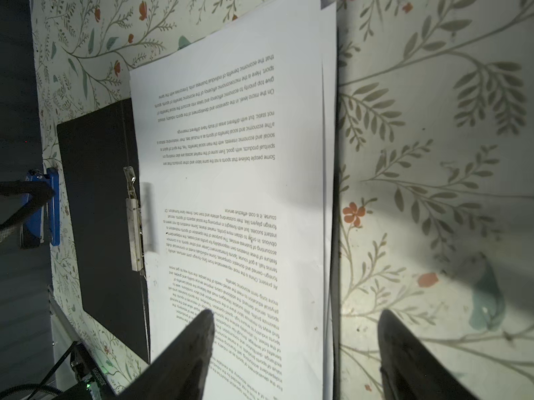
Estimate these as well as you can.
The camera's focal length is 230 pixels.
1. Would a stick that only spans the distance from the camera to the files be long enough to touch the open folder from the camera?
No.
2. With only the camera's flash as light, would the files receive more flash light than the open folder?
Yes.
3. Sweeping the gripper from the image's left edge toward its right edge, which object does it meet first, the files or the open folder?
The open folder.
4. Sweeping the gripper from the image's left edge toward its right edge, which object does it meet first, the open folder or the files?
The open folder.
